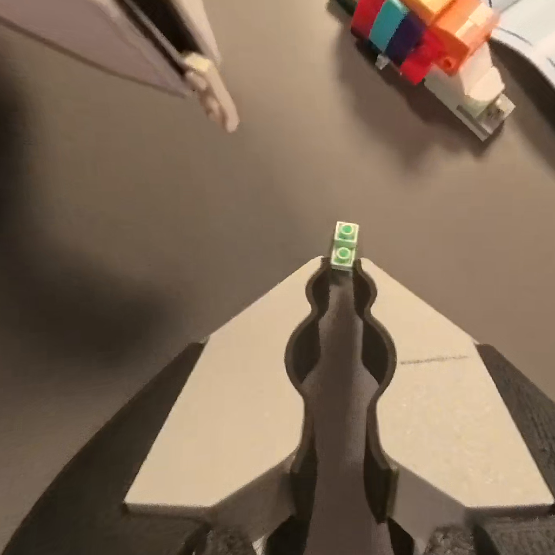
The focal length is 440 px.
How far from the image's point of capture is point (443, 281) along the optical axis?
155mm

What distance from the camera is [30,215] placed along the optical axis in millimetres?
157

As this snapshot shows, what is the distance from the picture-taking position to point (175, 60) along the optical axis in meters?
0.11

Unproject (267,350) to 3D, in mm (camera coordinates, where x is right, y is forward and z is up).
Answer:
(-1, 95, -16)

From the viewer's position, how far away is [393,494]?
0.221ft

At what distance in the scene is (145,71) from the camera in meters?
0.11

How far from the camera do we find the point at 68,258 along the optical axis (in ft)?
0.51

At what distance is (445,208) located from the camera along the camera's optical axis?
159 mm

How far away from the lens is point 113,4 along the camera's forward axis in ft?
0.32

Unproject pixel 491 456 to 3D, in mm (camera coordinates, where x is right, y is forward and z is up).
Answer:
(36, 65, -29)

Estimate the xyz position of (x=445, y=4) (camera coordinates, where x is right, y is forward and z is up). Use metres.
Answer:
(0.056, 0.139, 0.088)

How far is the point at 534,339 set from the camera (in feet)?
0.50
